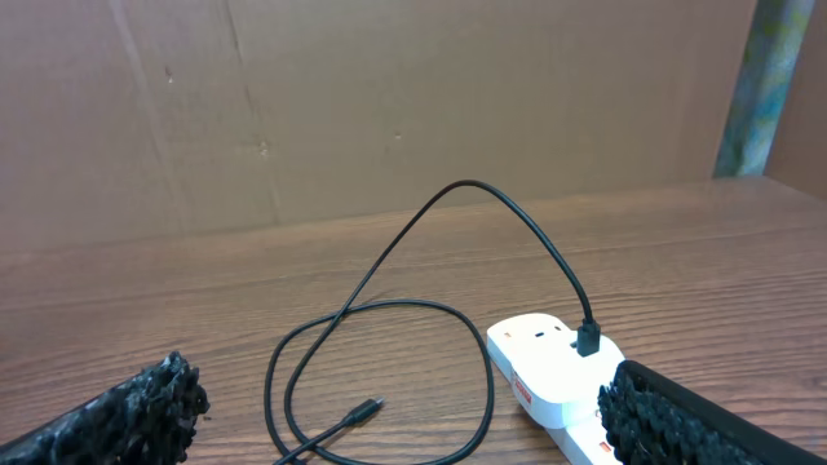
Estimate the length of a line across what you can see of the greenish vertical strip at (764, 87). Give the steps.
Physical size ~ 6.9 cm
Edges: (738, 80), (785, 94)
Size in the image = sqrt((785 - 738)**2 + (94 - 80)**2) = 49 px
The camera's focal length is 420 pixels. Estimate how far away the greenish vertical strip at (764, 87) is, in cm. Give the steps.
Distance from the camera = focal length * physical size / size in the image = 420 * 6.9 / 49 = 59.1 cm
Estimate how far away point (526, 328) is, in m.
0.339
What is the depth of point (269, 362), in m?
0.367
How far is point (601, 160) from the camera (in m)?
0.631
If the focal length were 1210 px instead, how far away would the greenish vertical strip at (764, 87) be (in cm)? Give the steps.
Distance from the camera = focal length * physical size / size in the image = 1210 * 6.9 / 49 = 170.4 cm
